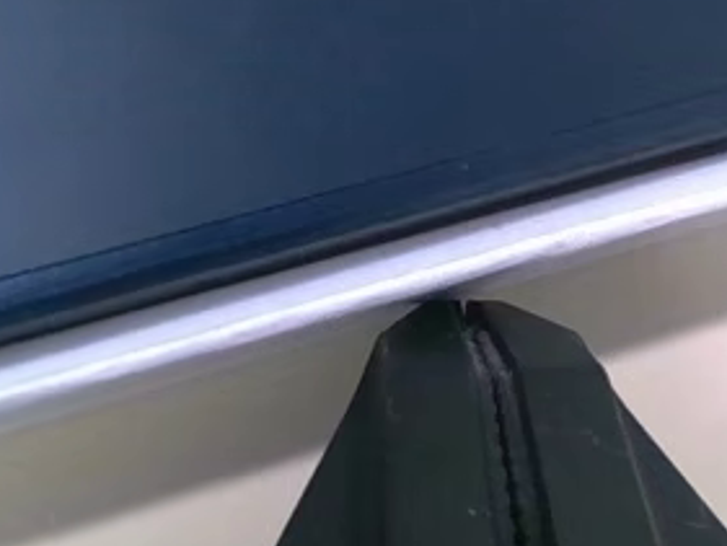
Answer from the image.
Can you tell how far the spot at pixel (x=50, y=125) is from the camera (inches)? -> The camera is 3.4 inches from the spot at pixel (x=50, y=125).
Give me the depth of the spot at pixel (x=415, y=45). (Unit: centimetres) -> Close to 9.4 centimetres.
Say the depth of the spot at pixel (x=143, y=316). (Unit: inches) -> 3.5 inches from the camera.
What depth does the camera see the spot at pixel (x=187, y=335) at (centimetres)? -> Its depth is about 8.8 centimetres.
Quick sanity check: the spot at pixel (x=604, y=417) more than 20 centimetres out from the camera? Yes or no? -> no
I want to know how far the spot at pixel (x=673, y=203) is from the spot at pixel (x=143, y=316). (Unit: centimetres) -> Approximately 5.3 centimetres.
